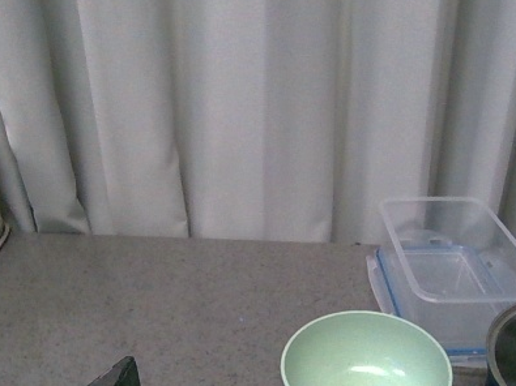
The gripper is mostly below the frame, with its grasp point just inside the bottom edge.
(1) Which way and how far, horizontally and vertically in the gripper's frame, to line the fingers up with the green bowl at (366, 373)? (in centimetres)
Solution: 5.1 cm right / 26.3 cm down
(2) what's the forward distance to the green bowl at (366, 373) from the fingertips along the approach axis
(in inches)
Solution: 11.0 in
